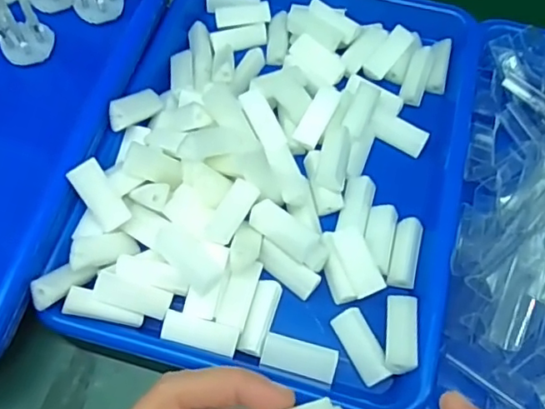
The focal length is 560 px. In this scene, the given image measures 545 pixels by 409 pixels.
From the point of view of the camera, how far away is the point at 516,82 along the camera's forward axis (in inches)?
16.87

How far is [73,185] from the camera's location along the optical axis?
1.169 feet

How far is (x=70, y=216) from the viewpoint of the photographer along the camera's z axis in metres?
0.365

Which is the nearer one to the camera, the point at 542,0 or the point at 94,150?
the point at 94,150

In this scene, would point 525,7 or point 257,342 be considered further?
point 525,7

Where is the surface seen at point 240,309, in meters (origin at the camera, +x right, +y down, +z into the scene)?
(-0.020, 0.065, 0.354)

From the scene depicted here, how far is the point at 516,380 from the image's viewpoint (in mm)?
343

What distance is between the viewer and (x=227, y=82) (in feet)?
1.390

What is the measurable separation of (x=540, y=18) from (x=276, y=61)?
2.276 m

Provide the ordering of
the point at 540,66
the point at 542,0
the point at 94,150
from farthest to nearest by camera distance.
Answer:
1. the point at 542,0
2. the point at 540,66
3. the point at 94,150

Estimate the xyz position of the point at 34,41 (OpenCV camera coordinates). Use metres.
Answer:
(-0.180, -0.123, 0.421)

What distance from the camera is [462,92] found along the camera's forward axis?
42.4 cm

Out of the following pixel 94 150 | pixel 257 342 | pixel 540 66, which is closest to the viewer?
pixel 257 342

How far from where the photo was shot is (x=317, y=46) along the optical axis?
0.438 m

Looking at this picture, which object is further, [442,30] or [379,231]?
[442,30]

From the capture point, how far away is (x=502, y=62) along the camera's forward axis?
0.436 m

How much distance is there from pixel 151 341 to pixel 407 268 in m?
0.170

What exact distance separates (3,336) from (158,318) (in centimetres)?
8.7

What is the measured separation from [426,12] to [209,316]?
29.7 cm

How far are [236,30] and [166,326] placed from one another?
252 mm

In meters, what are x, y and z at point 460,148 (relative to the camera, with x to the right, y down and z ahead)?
(0.132, -0.039, 0.397)

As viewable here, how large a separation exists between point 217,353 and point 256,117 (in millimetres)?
161

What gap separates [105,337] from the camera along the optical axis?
1.145ft
